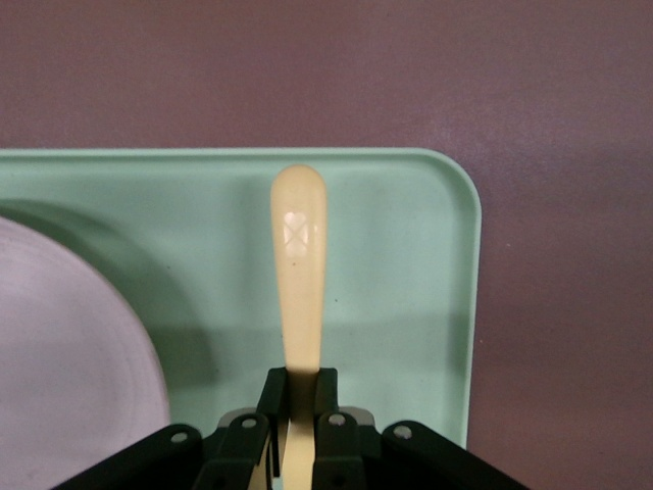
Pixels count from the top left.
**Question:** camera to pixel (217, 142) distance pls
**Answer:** 19.2 centimetres

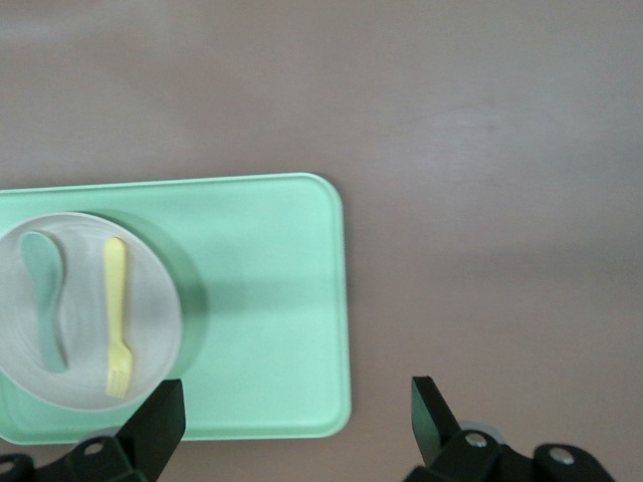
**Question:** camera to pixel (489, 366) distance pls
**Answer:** 38.3 centimetres

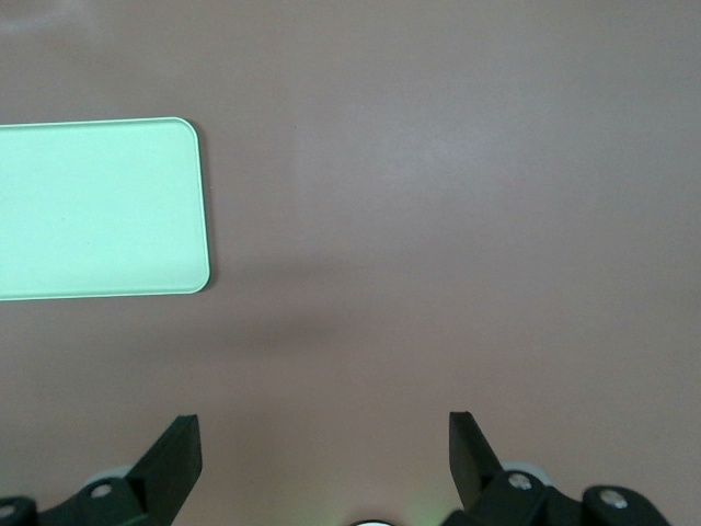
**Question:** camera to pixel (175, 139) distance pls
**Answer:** 63.2 centimetres

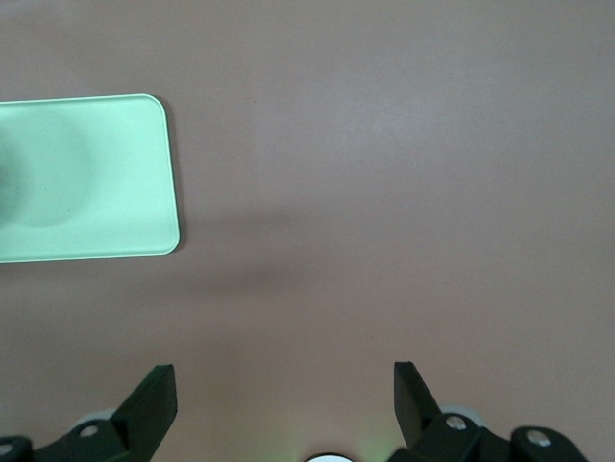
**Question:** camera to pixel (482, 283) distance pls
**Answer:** 64.4 centimetres

